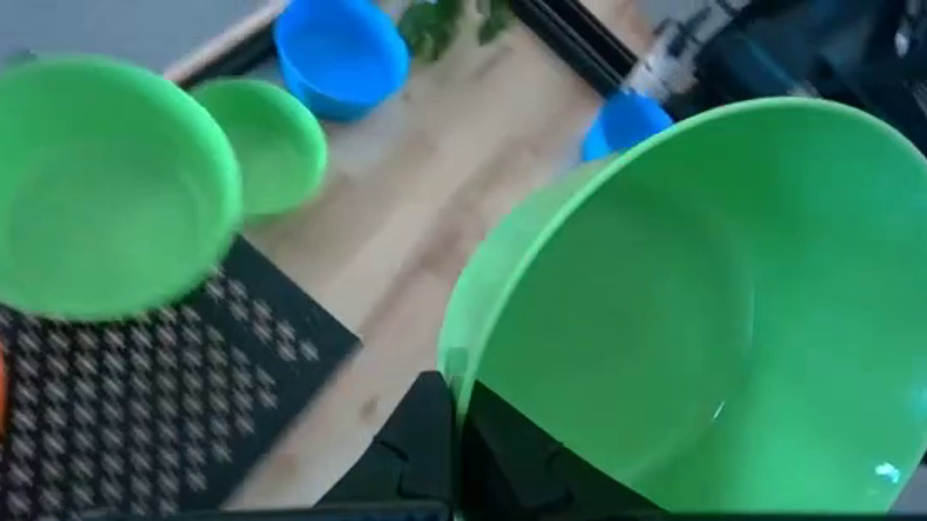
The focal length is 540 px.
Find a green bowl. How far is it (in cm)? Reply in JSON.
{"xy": [75, 177], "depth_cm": 26.1}
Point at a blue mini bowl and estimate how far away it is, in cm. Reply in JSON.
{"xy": [343, 49], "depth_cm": 51.1}
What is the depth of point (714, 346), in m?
0.16
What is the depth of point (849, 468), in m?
0.14
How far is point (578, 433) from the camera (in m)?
0.15
